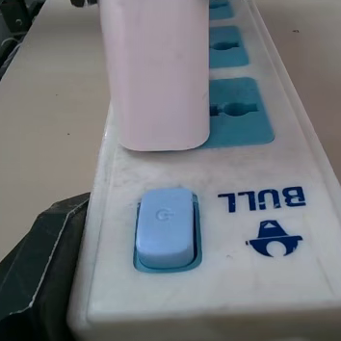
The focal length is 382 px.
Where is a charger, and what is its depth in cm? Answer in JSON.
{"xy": [155, 45], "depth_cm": 7.4}
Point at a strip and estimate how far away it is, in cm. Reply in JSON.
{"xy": [264, 228], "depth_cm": 7.4}
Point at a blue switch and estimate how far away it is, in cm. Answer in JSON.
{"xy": [165, 228], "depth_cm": 7.1}
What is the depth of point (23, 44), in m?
0.230
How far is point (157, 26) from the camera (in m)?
0.071
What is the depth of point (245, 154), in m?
0.088
